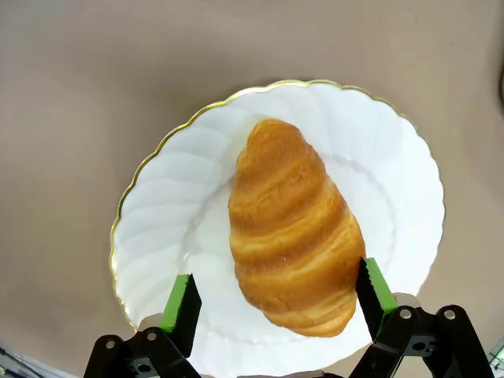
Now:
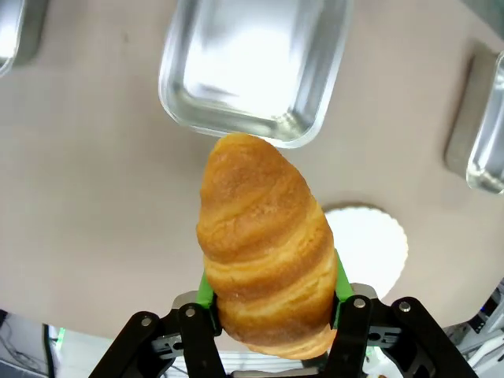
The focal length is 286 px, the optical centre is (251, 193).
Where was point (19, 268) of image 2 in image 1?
out of view
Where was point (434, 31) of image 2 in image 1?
out of view
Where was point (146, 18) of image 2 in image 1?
out of view
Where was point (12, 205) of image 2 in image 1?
out of view
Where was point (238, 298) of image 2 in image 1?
moved
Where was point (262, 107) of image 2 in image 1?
out of view
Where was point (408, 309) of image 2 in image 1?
on the gripper
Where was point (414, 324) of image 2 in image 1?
on the gripper
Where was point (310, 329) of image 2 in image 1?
on the gripper
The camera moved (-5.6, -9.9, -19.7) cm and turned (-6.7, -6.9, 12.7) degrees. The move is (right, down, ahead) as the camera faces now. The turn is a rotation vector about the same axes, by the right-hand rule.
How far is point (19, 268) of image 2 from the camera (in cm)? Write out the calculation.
Same point in image 1: out of view, so can't triangulate
Depth by eye ≈ 30.5 cm
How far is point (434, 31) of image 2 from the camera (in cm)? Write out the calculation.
Same point in image 1: out of view, so can't triangulate
Depth by eye ≈ 24.7 cm
